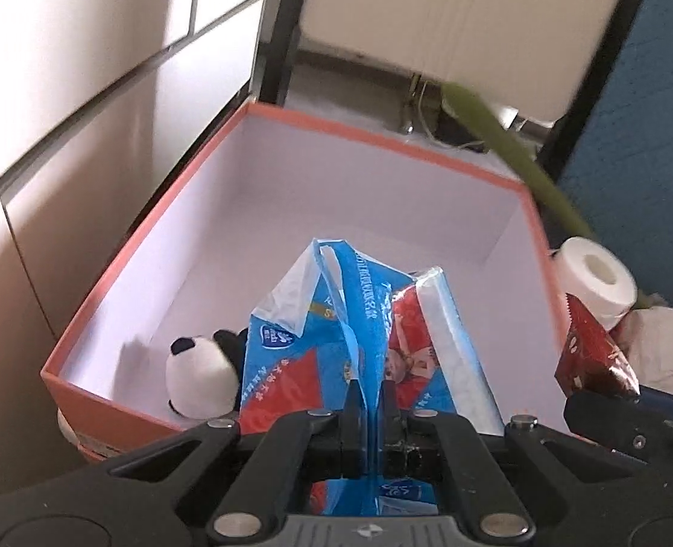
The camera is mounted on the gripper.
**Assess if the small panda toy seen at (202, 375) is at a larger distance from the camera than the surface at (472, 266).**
no

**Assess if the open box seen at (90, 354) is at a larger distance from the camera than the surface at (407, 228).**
no

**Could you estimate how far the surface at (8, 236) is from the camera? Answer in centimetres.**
30.3 centimetres

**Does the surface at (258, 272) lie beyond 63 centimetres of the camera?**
no

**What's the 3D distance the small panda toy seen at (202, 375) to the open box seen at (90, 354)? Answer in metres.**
0.077 metres

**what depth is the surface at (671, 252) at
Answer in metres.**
0.458 metres

